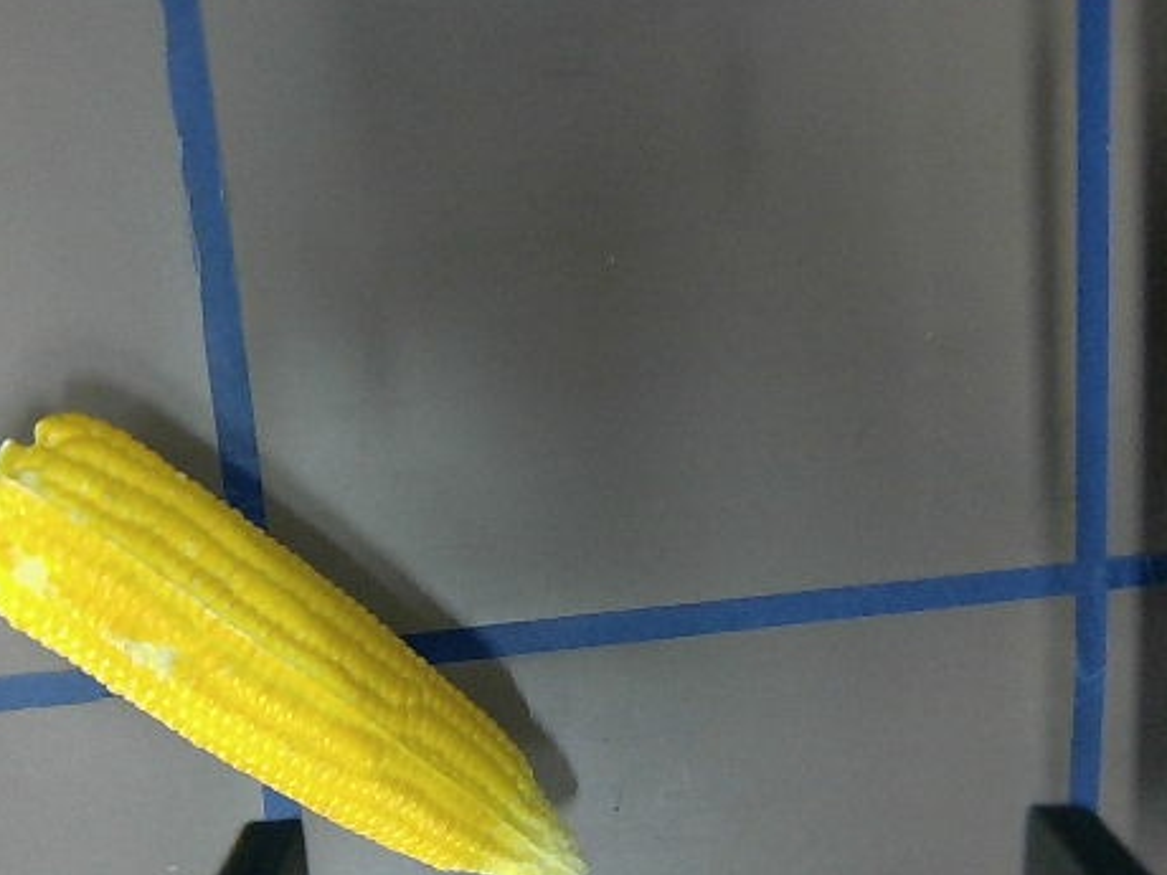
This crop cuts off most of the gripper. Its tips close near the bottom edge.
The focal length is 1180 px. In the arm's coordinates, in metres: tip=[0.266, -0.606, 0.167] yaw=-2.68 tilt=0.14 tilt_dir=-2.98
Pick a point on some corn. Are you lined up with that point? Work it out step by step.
Corn: pixel (87, 541)
Going straight down, the gripper lands at: (531, 531)
Offset right in the image ≈ -0.105 m
Offset up in the image ≈ 0.015 m
Image right, in the arm's axes = (cos(yaw), sin(yaw)) = (cos(-2.68), sin(-2.68)) = (-0.895, -0.445)
Image up, in the arm's axes = (-sin(yaw), cos(yaw)) = (0.445, -0.895)
Move = offset right * image right + offset up * image up = -0.105 * (-0.895, -0.445) + 0.015 * (0.445, -0.895) = (0.101, 0.033) m
New position = tip + move = (0.266, -0.606) + (0.101, 0.033) = (0.367, -0.573) m
Length of the move = sqrt(0.101^2 + 0.033^2) = 0.106 m
Lined up (within 0.02 m)? 0.106 >= 0.02, so no
